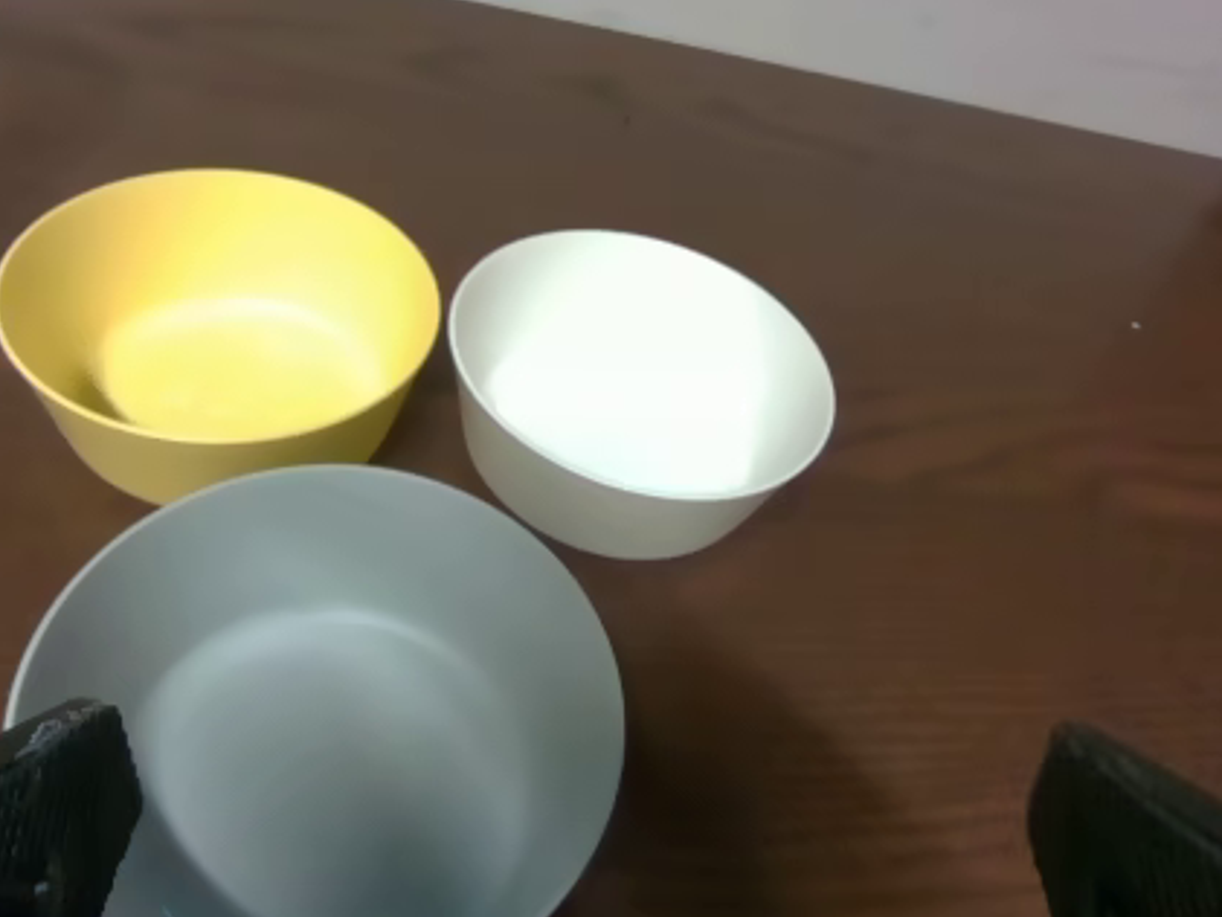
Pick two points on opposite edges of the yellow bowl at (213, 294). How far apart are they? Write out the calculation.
Real size ≈ 11.8 cm
Edge pixels: (18, 367), (433, 280)
Size in pixels = sqrt((433 - 18)^2 + (367 - 280)^2) = 424 px
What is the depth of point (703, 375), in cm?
33.3
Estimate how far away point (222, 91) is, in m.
0.426
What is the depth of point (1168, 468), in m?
0.375
